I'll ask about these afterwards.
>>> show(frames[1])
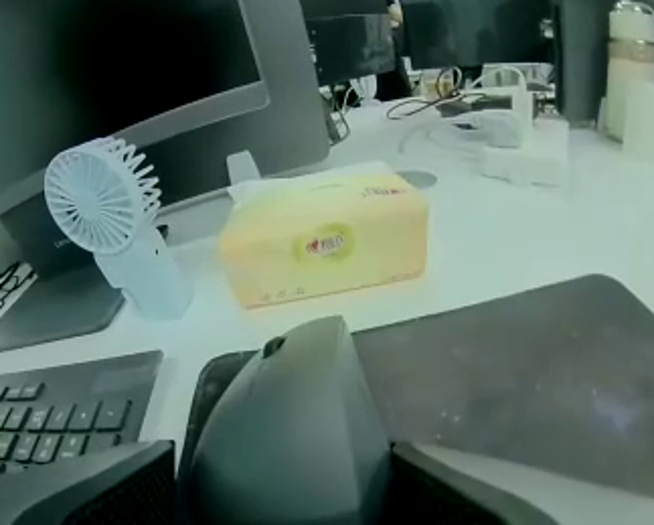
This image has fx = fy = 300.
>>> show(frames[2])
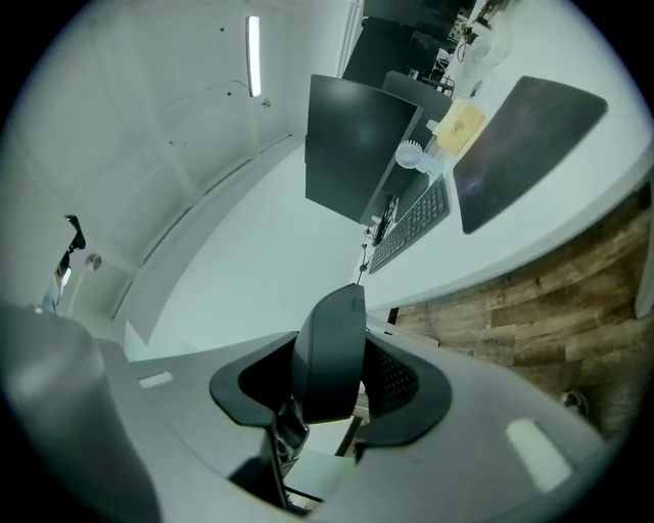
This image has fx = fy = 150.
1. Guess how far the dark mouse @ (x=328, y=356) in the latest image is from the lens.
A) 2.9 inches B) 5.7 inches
A
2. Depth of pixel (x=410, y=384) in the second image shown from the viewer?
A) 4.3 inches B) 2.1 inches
B
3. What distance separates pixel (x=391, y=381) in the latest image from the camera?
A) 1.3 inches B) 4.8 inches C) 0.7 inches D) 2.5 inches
D
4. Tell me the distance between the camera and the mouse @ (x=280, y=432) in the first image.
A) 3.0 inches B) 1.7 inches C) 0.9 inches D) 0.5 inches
A
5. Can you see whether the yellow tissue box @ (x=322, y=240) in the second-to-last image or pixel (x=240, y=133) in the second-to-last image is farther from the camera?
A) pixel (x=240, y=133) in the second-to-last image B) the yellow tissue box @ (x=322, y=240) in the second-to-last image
A
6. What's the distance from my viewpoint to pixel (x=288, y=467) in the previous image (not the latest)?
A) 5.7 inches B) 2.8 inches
B
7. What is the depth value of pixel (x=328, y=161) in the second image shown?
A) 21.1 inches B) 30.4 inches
A
